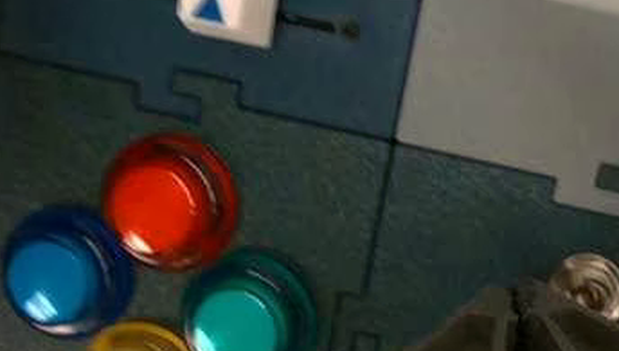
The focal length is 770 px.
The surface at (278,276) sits 185mm from the camera.
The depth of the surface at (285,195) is 185mm.
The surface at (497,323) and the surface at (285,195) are 82mm apart.
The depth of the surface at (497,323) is 111mm.
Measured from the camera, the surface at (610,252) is 162mm away.
